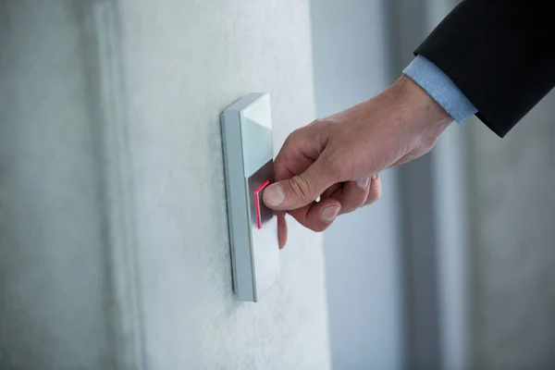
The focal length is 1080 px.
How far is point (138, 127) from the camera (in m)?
0.78
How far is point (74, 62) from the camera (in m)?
0.72
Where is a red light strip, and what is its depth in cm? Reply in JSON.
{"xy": [258, 203], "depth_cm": 94.8}
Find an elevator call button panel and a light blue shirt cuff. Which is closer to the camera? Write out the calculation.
Elevator call button panel: at (249, 195), depth ≈ 93.2 cm
Light blue shirt cuff: at (440, 88), depth ≈ 103.9 cm
Comparison: 93.2 < 103.9
Closer: elevator call button panel
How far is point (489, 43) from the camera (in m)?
1.03
